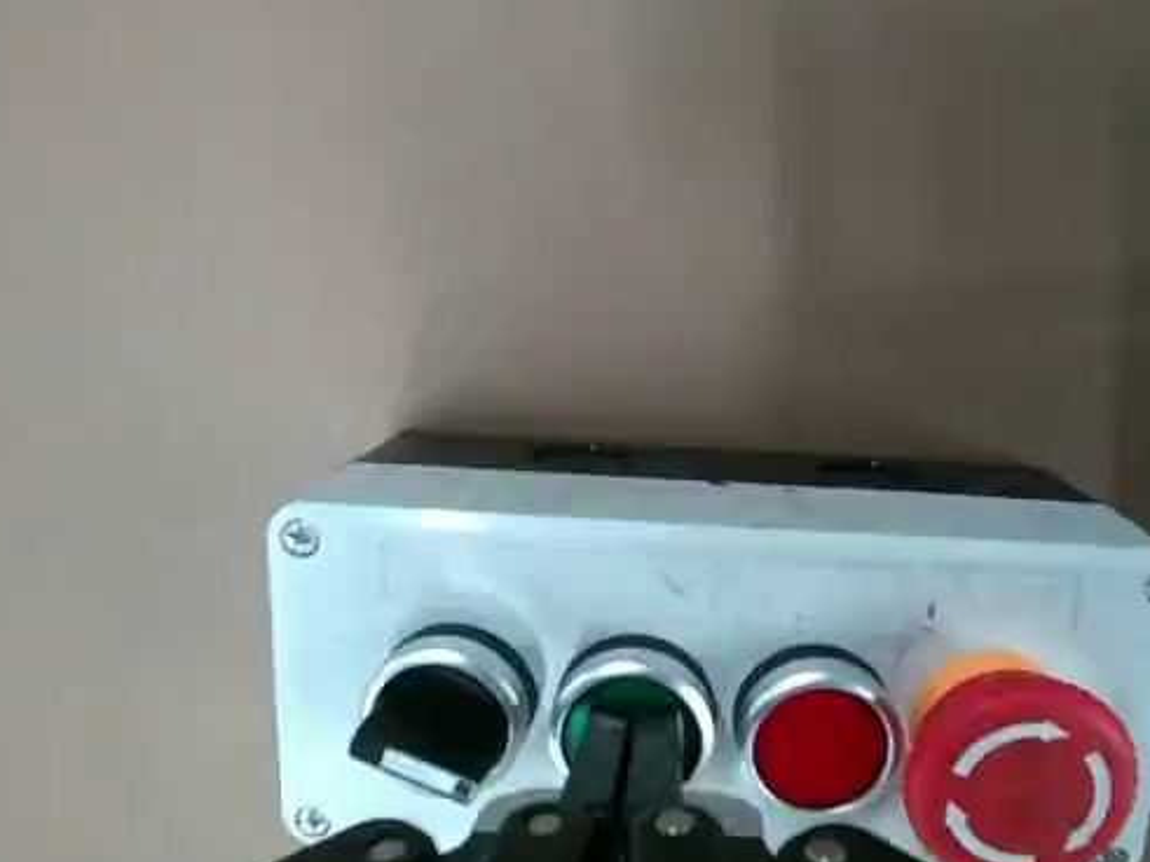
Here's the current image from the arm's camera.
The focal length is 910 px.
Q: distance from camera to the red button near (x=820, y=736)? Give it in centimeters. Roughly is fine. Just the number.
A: 16
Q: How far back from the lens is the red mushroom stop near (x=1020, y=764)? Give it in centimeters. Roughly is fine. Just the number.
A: 15
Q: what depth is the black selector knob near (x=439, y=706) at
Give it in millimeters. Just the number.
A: 155
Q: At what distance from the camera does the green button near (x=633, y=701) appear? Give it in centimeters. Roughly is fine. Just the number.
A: 16
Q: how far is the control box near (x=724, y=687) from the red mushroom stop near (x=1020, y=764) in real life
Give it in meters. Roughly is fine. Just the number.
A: 0.05
